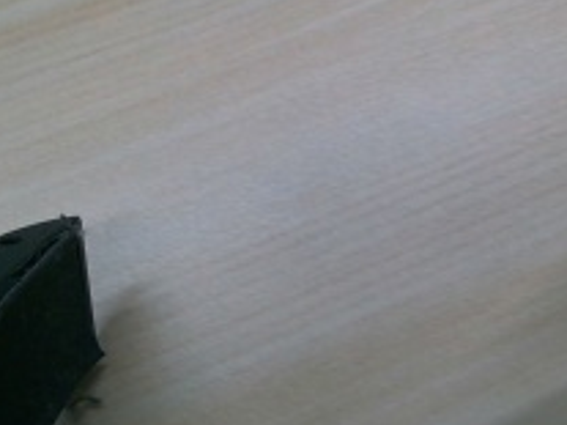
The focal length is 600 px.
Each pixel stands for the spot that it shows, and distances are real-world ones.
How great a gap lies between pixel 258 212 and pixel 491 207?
43mm

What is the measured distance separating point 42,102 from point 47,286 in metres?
0.056

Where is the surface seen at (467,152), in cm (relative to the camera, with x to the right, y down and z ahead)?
(3.5, -1.2, 11.1)

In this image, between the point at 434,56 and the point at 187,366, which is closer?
the point at 187,366

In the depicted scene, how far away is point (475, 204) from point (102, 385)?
0.072m

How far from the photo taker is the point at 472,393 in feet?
0.312

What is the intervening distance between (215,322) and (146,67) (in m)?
0.055

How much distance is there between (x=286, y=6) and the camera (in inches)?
5.01

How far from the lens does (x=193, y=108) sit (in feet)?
0.390

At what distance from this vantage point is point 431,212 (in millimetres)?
107

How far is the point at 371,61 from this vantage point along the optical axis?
4.75 inches

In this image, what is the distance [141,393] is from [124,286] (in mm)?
19

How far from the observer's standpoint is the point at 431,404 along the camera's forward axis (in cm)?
9.5

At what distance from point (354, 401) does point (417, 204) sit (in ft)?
0.121

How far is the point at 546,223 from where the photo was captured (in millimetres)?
105

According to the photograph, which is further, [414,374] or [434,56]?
[434,56]

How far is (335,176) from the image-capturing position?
4.38 inches

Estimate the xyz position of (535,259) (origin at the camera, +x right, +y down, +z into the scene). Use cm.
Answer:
(4.5, 0.8, 10.2)

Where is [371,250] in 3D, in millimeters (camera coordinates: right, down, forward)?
(16, 7, 105)

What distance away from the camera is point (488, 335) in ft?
0.323
